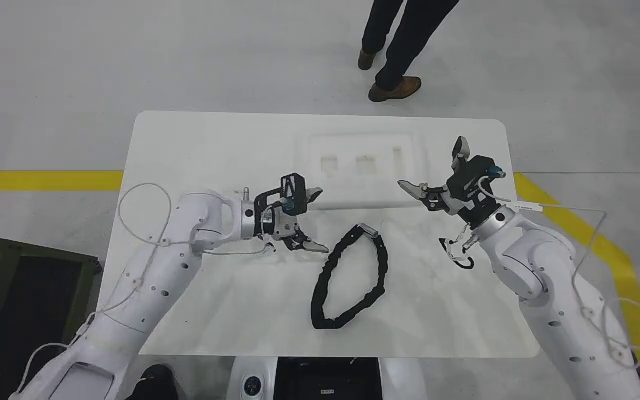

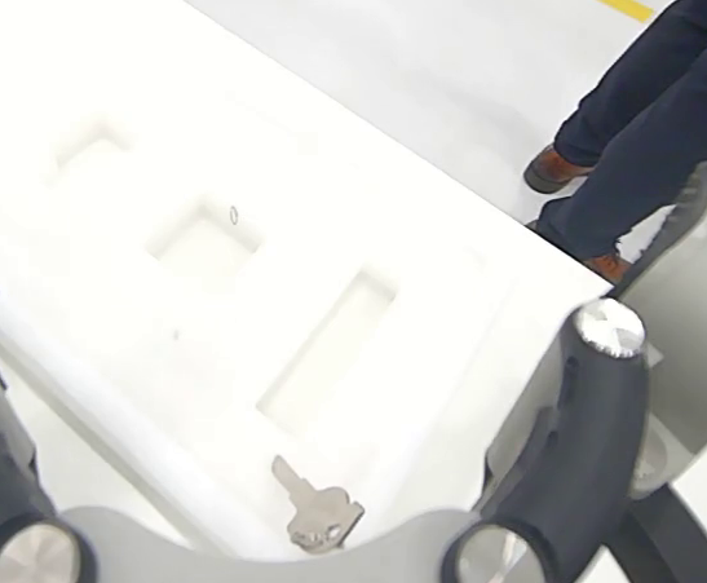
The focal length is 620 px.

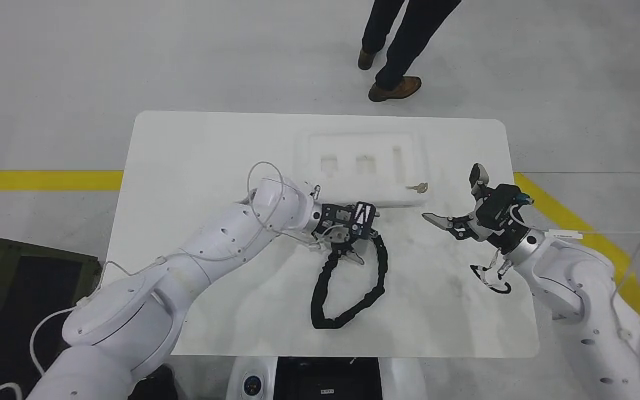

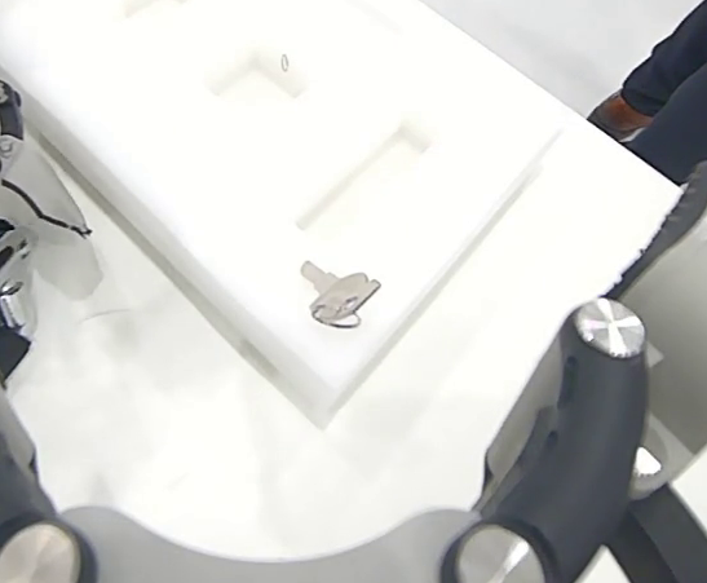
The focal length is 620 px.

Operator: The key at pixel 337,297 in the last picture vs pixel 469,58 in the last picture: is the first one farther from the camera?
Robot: no
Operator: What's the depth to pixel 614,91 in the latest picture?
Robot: 50.4 in
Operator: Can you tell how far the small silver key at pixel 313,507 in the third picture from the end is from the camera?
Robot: 9.7 in
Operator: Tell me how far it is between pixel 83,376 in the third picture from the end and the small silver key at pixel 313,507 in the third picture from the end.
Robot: 4.4 in
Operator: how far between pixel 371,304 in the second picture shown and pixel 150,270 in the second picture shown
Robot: 4.4 in
